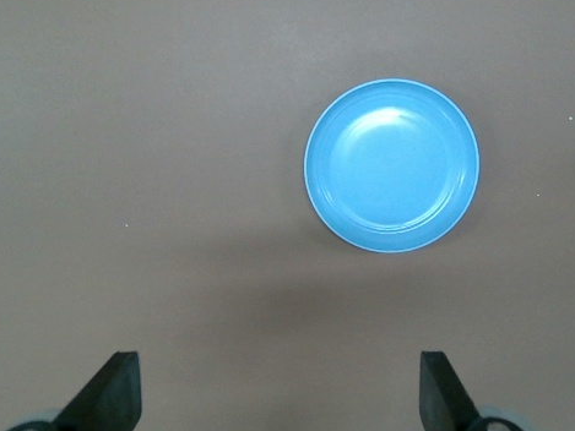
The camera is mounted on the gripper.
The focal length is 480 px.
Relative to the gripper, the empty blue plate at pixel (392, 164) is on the right.
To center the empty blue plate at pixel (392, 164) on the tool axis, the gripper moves 10.4 centimeters right and 4.9 centimeters up.
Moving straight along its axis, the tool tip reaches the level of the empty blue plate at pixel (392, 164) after 39.5 centimeters.
